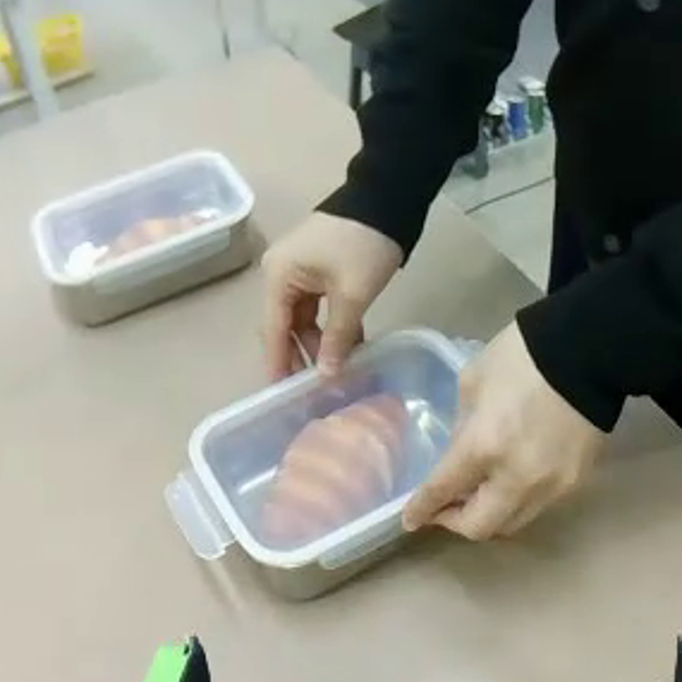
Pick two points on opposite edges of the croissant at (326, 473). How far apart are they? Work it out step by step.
Physical size ≈ 9.8 cm
Edge pixels: (267, 503), (402, 436)
Size in pixels = sqrt((402 - 267)^2 + (503 - 436)^2) = 151 px
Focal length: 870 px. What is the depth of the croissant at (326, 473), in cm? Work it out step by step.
Distance from the camera = focal length * physical size / size in pixels = 870 * 9.8 / 151 = 56.5 cm
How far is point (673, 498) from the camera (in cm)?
55.3
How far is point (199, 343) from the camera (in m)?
0.696
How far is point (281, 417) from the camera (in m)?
0.571
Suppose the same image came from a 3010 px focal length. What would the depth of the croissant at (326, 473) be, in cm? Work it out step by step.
Distance from the camera = focal length * physical size / size in pixels = 3010 * 9.8 / 151 = 195.4 cm
